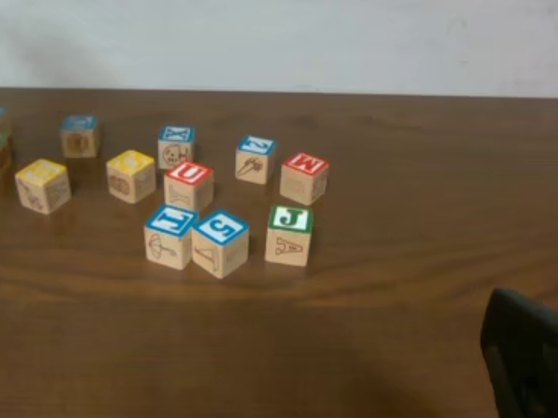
- Name the horizontal side of the gripper, as seen in the picture, where the green block near (x=289, y=218) is.
- right
- Going by the image alone, is the yellow-topped cube near (x=129, y=169) on the right or the left of the green block near (x=289, y=218)?
- left
